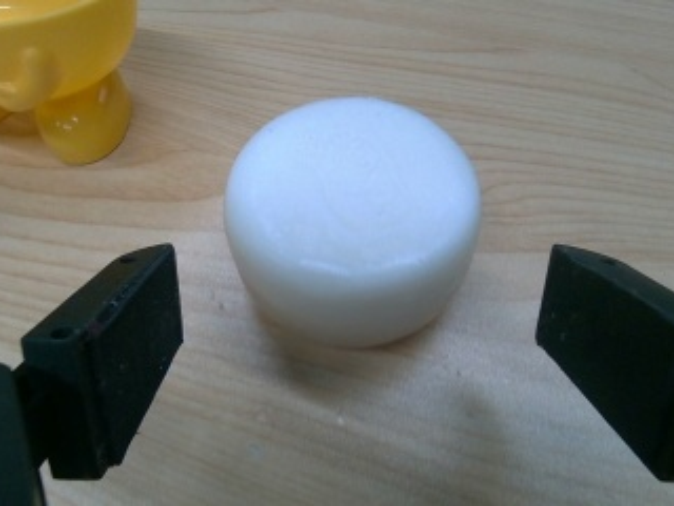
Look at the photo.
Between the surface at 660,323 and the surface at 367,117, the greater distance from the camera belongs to the surface at 367,117.
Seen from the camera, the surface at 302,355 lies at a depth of 12.6 centimetres.
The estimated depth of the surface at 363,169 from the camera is 11.3 centimetres.
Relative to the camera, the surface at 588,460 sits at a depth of 11.3 centimetres.
